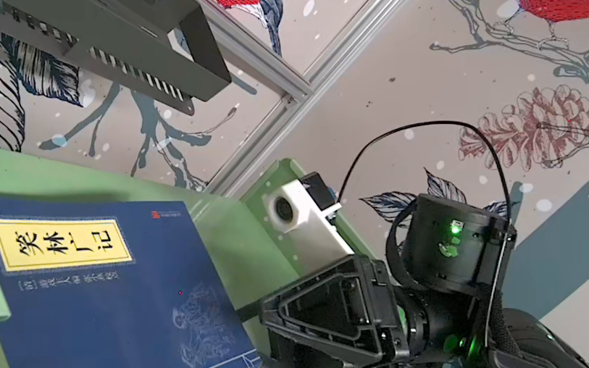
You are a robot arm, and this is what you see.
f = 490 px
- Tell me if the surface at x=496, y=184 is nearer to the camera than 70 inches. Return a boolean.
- True
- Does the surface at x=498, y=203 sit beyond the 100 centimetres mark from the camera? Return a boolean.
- False
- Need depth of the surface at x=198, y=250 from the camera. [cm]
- Approx. 37.6 centimetres.
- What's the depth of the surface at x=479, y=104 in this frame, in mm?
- Approx. 845 millimetres.
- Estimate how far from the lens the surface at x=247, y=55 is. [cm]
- Approx. 74.7 centimetres.
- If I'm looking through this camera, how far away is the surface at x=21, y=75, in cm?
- Approx. 54.4 centimetres.
